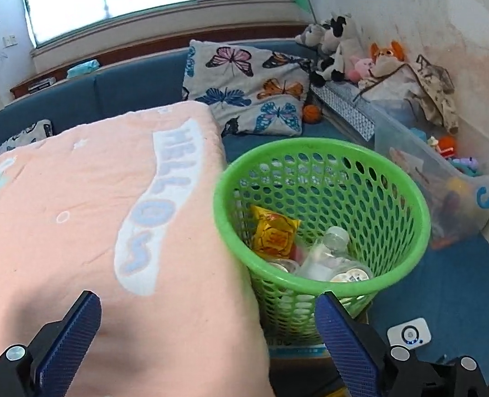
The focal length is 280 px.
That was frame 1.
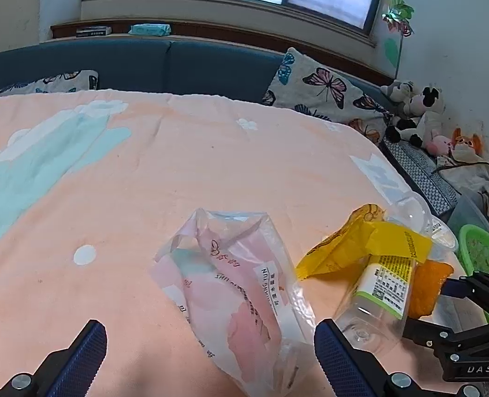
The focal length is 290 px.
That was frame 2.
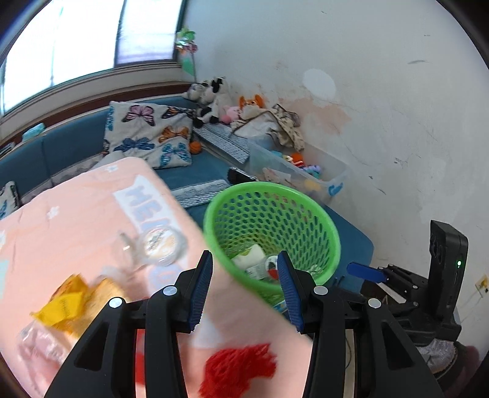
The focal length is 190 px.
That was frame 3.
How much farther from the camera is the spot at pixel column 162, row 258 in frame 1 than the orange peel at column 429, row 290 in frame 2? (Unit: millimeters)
94 millimeters
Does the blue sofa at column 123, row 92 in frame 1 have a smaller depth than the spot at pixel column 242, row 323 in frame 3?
no
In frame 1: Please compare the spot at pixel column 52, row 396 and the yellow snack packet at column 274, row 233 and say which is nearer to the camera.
the spot at pixel column 52, row 396
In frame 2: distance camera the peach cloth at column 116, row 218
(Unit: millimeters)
236 millimeters
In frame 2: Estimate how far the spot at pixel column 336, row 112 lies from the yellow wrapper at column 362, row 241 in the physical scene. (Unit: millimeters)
1128 millimeters
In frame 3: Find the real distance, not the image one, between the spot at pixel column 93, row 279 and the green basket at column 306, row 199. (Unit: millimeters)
459 millimeters
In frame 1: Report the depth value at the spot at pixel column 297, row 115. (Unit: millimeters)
1183 millimeters
